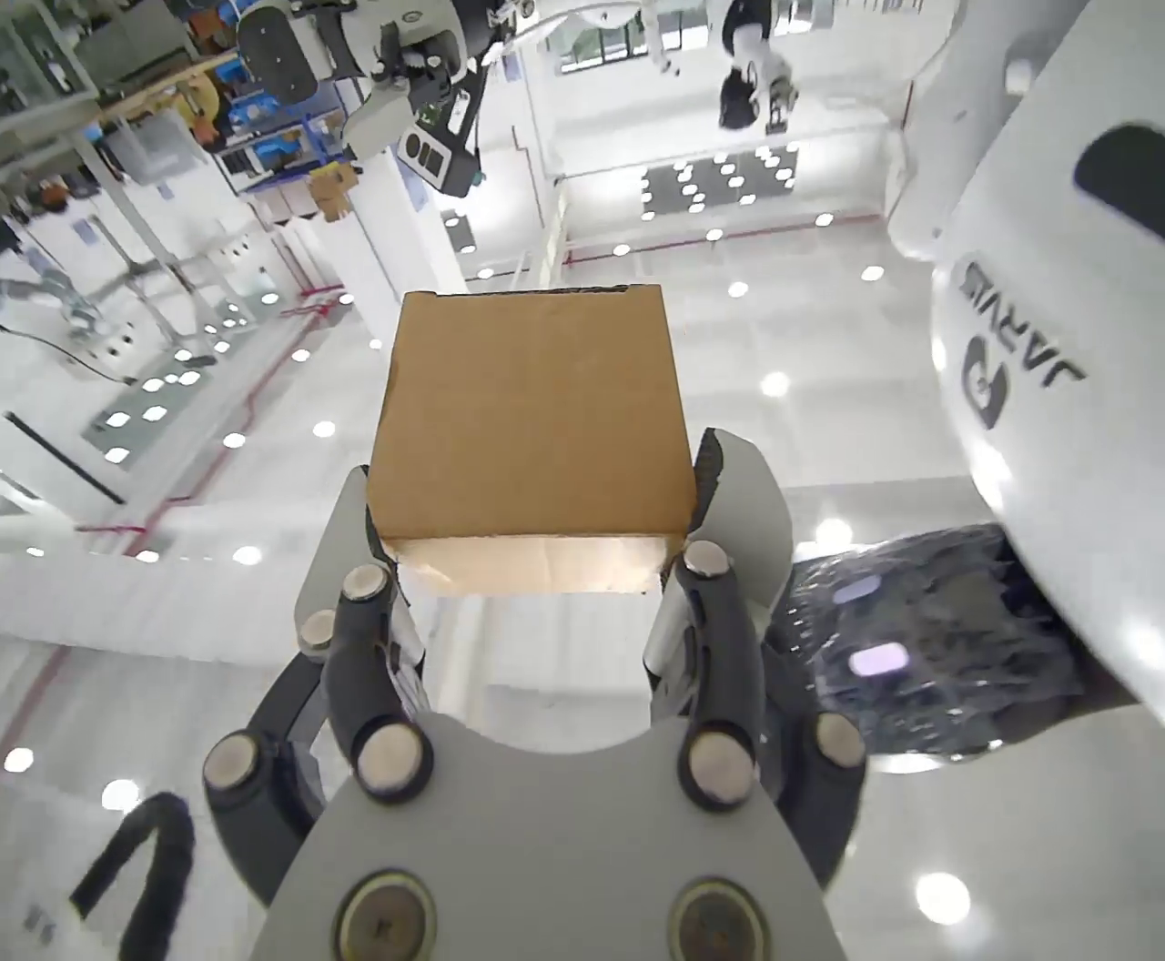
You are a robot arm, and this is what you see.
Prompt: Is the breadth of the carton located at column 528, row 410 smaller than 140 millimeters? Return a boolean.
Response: true

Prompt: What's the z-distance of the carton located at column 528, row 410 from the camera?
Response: 4.4 inches

